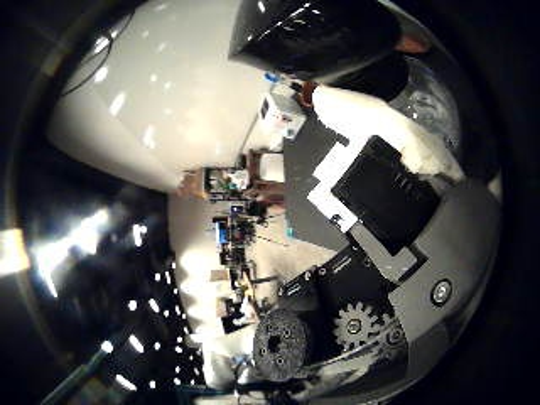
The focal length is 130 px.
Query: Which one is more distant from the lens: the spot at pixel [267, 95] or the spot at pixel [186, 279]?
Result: The spot at pixel [186, 279]
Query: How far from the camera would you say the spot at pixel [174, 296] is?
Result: 4.15 m
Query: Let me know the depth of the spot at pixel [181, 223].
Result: 5.47 m
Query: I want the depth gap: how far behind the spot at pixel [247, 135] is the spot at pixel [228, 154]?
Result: 0.44 m
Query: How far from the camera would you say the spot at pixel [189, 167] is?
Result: 2.11 m
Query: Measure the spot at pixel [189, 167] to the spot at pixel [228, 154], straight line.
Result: 0.99 m
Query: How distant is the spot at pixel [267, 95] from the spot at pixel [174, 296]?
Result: 7.60 m
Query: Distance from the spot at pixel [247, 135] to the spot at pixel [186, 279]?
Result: 6.85 m
